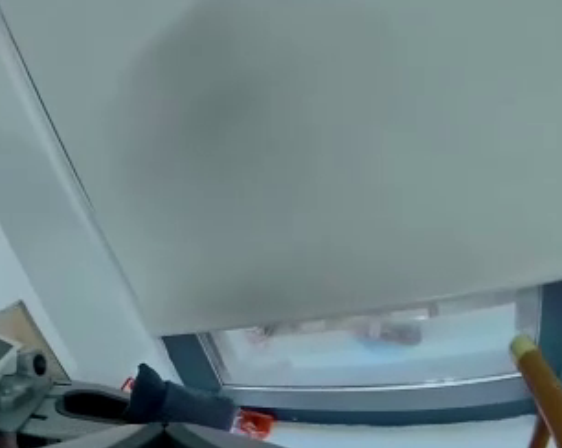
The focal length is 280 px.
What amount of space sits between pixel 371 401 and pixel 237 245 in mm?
524

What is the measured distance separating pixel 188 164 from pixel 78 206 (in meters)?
0.335

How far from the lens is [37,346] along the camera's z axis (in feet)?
1.448

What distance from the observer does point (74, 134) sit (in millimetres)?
534

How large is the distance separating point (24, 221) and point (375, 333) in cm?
102.9

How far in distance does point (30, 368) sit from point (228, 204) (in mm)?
397

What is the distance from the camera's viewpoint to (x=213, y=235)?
0.509 meters

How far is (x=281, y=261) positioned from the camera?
48.3 centimetres

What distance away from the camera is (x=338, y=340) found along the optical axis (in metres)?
0.932

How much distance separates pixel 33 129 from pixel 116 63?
295 millimetres

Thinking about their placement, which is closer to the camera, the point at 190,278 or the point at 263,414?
the point at 190,278

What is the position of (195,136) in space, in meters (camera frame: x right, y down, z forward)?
(-0.138, -0.156, 0.472)

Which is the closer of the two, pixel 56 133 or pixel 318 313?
pixel 318 313

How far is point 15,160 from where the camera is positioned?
0.444 m

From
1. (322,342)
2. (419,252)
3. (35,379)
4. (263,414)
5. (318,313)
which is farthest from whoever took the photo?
(322,342)

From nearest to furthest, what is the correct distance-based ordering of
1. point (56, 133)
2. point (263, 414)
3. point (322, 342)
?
point (56, 133)
point (263, 414)
point (322, 342)

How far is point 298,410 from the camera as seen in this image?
0.664 meters

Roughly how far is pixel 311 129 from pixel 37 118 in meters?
0.654

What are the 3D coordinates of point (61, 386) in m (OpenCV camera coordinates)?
(-0.171, 0.130, 0.149)

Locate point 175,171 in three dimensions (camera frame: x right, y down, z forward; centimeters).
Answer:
(-18.8, -10.4, 49.8)

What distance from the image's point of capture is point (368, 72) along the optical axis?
0.388 meters

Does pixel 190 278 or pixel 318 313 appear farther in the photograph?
pixel 190 278

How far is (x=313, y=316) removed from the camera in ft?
1.589
